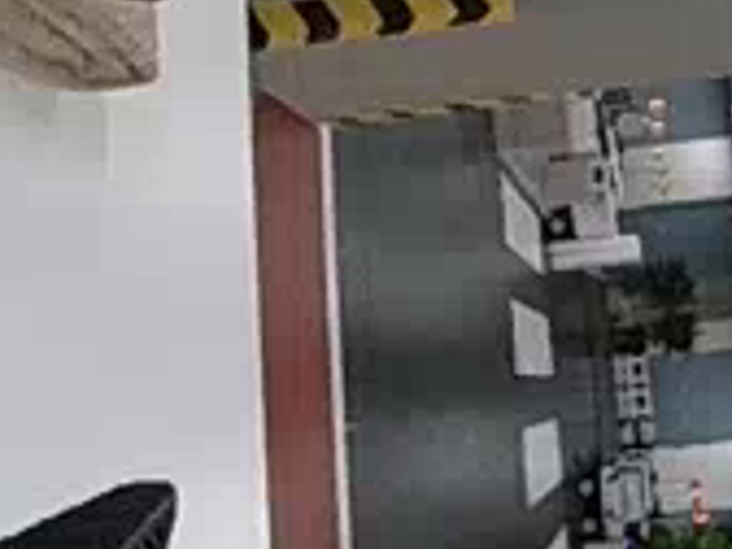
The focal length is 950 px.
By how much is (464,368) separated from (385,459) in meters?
1.449

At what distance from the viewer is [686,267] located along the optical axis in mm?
9345

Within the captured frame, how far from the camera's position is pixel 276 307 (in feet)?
9.579

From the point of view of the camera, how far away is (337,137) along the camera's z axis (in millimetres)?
3623

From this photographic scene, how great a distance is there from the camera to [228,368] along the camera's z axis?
646mm

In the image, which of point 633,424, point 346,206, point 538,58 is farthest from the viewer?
point 633,424

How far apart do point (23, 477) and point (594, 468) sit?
929.2 cm

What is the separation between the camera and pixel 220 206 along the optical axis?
651 millimetres

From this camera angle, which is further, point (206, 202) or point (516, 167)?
point (516, 167)

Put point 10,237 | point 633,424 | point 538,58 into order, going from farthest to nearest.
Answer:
point 633,424, point 538,58, point 10,237

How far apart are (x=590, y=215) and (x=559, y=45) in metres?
6.227

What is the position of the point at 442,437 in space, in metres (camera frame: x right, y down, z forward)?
(0.376, 0.776, 4.550)

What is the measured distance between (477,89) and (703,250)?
7188mm

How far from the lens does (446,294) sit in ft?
16.266

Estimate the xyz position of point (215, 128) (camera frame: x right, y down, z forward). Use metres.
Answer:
(-0.096, -0.098, 0.656)

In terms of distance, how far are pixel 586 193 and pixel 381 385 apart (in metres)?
5.228

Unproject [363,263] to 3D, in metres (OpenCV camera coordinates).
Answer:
(0.006, -0.044, 3.740)

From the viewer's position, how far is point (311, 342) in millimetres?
3174

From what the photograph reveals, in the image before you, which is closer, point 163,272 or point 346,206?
point 163,272

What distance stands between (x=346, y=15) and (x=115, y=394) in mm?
1974

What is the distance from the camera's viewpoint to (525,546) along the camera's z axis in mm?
6262

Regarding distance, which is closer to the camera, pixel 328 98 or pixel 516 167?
pixel 328 98

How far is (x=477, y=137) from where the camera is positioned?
6.176 metres
